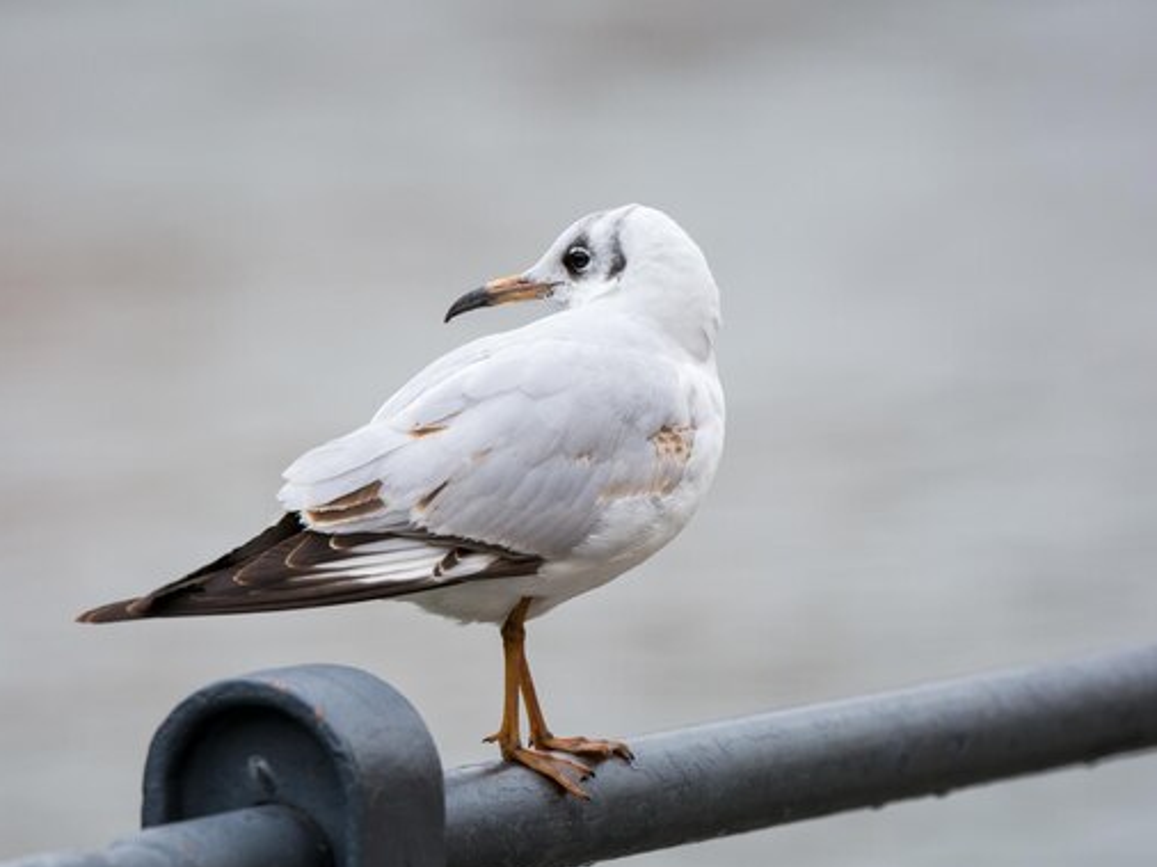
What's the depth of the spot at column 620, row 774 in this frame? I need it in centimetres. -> 112.9 centimetres.
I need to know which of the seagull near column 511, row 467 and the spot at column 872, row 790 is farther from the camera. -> The seagull near column 511, row 467 is further away.
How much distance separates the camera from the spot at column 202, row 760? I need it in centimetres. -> Approximately 97.8 centimetres.
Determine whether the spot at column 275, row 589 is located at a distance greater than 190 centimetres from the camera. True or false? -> False
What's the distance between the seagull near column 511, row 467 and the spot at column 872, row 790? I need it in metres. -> Straight line: 0.257 metres.
